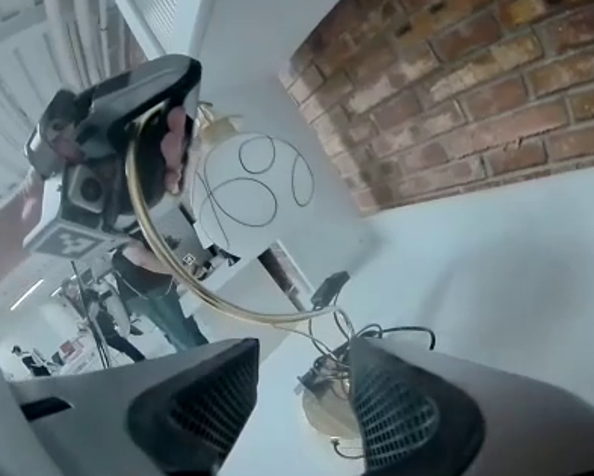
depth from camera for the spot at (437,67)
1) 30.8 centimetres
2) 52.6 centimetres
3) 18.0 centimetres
1)
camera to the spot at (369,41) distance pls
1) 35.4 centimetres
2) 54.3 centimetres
1)
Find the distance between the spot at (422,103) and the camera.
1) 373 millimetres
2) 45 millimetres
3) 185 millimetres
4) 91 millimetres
1)
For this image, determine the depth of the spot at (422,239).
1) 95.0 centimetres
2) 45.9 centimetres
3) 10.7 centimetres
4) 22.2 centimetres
2)
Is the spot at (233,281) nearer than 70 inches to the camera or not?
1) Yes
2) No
1)
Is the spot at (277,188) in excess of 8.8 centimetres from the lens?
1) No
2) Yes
2)
